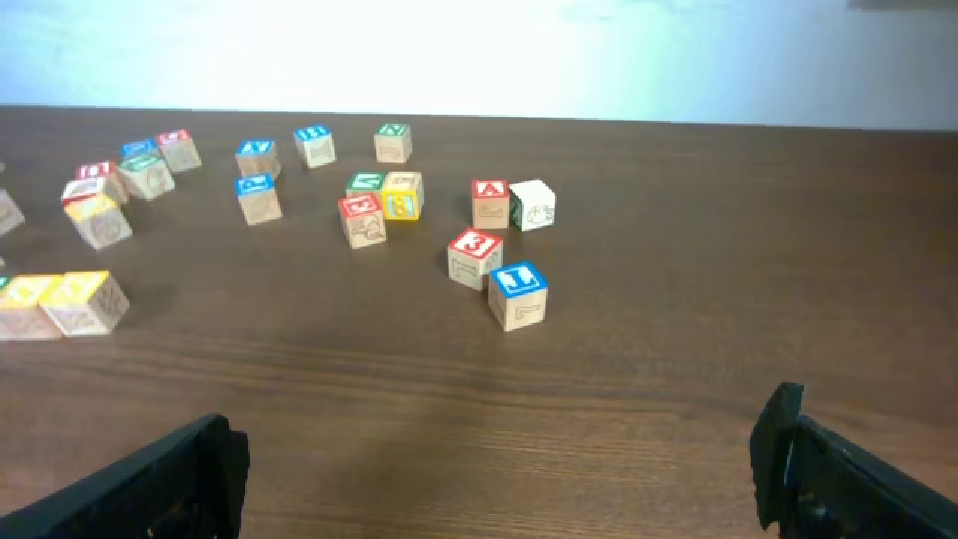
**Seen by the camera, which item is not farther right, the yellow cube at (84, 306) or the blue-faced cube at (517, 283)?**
the yellow cube

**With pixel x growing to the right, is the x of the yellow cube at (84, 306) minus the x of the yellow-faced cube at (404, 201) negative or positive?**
negative

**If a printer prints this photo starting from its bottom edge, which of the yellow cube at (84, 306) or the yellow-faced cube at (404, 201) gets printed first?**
the yellow cube

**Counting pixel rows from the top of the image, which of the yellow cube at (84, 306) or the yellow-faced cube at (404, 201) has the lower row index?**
the yellow-faced cube

